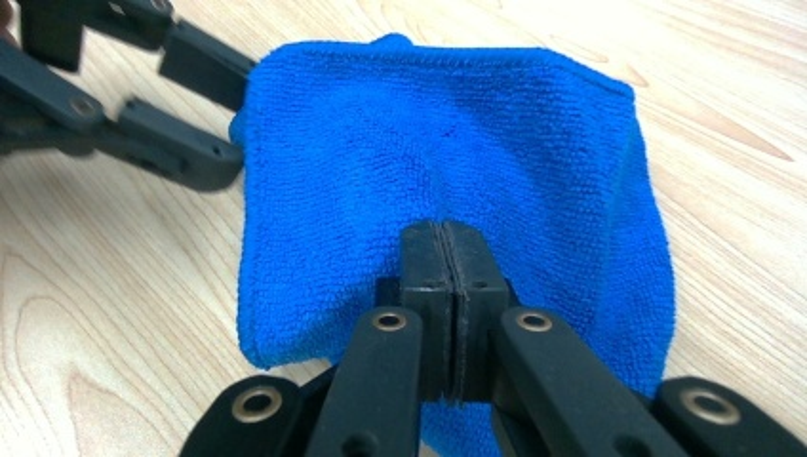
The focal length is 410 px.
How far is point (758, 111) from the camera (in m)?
0.20
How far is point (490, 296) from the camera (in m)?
0.08
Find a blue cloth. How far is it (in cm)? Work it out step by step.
Location: (396, 134)
Edge pixels: (245, 195), (661, 223)
Apparent size = √((661 − 245)² + (223 − 195)²) = 417 px
Real size ≈ 14.0 cm
Depth = focal length × real size / apparent size = 410 × 14.0 / 417 = 13.8 cm
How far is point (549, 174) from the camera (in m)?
0.13
